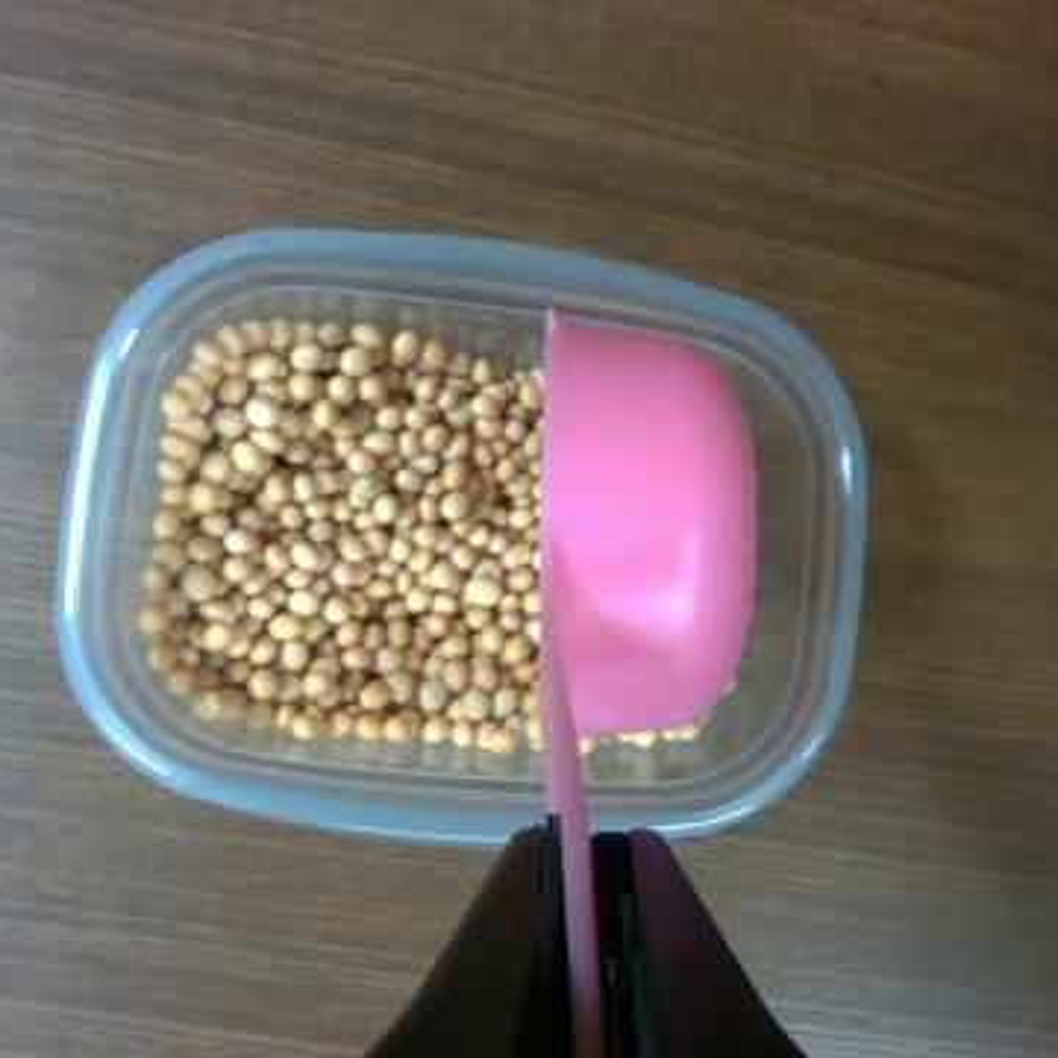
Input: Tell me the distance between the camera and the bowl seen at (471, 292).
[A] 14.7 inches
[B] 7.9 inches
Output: [B] 7.9 inches
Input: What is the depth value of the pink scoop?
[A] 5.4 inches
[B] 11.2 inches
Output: [A] 5.4 inches
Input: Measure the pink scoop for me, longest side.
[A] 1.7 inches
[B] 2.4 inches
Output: [B] 2.4 inches
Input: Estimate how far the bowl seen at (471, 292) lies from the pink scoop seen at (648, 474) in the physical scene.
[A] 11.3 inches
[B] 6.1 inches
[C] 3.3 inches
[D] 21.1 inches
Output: [C] 3.3 inches
